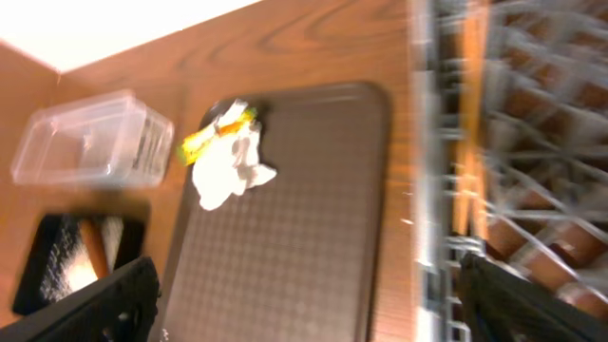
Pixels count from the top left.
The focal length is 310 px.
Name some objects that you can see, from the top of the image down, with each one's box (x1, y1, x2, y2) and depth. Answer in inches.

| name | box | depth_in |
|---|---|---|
| metal wire rack | [414, 0, 608, 341] | 11.6 |
| dark gray tray | [151, 83, 389, 342] | 14.6 |
| clear plastic container | [11, 90, 174, 187] | 25.1 |
| white yellow crumpled wrapper | [192, 122, 276, 211] | 16.3 |
| orange stick | [473, 154, 489, 240] | 11.0 |
| orange stick | [80, 220, 109, 278] | 21.0 |

